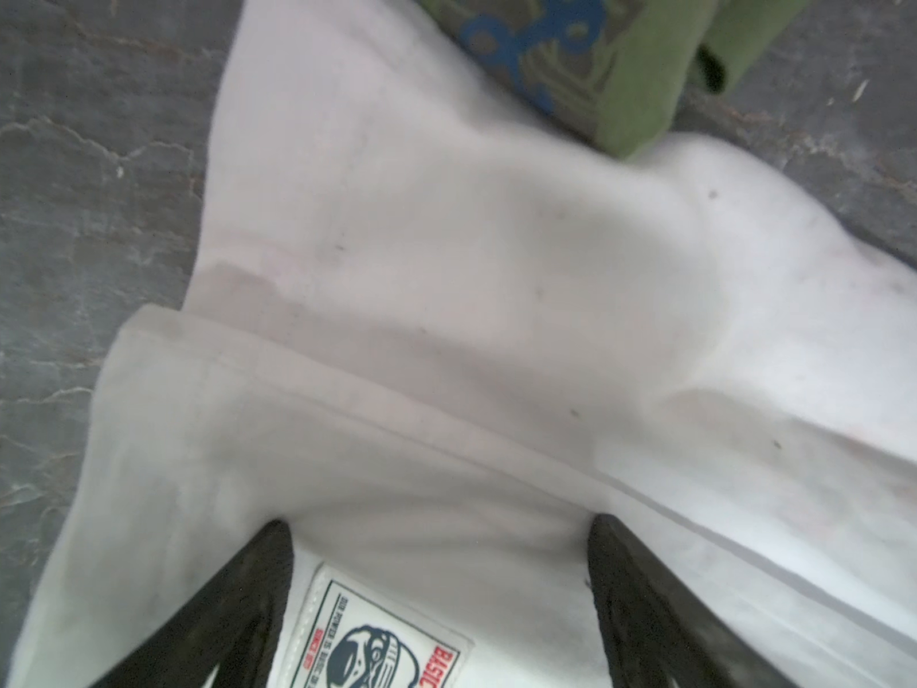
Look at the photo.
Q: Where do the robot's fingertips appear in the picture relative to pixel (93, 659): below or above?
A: Above.
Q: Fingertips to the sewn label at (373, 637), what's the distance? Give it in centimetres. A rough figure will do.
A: 3 centimeters.
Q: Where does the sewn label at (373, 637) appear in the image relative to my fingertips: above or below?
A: Below.
